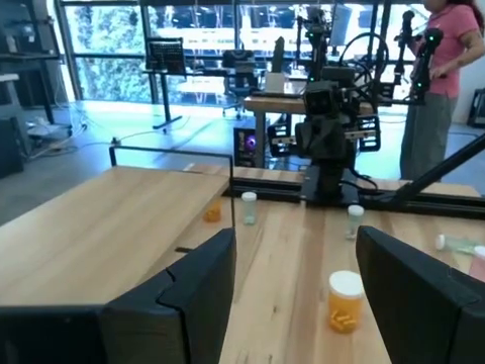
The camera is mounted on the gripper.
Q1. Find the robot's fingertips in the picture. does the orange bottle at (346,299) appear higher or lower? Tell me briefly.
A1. The orange bottle at (346,299) is lower in the picture.

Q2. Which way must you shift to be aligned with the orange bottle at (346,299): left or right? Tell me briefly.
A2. I'd say right.

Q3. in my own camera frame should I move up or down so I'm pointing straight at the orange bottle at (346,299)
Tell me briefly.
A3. Looks like down.

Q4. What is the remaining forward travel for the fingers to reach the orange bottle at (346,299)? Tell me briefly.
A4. 220 mm along the approach axis.

